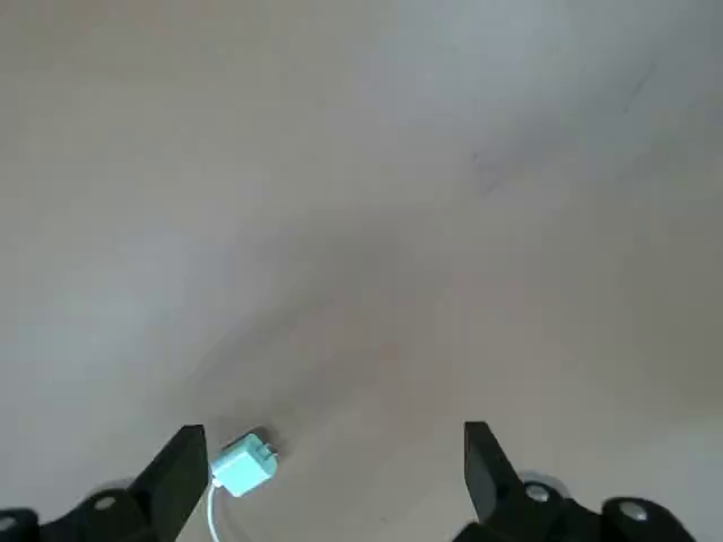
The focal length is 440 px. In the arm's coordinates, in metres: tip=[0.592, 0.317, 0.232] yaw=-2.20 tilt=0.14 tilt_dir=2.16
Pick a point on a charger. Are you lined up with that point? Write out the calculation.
Charger: pixel (244, 464)
Spot straight below the gripper: (367, 271)
Error right in the image ≈ -0.111 m
Error up in the image ≈ -0.176 m
Image right, in the arm's axes = (cos(yaw), sin(yaw)) = (cos(-2.20), sin(-2.20)) = (-0.589, -0.808)
Image up, in the arm's axes = (-sin(yaw), cos(yaw)) = (0.808, -0.589)
Move = error right · image right + error up · image up = -0.111 · (-0.589, -0.808) + (-0.176) · (0.808, -0.589) = (-0.077, 0.193) m
Target = tip + move = (0.592, 0.317) + (-0.077, 0.193) = (0.515, 0.510) m
Distance to move = √((-0.077)² + 0.193²) = 0.208 m
Lined up (within 0.02 m)? 0.208 ≥ 0.02, so no
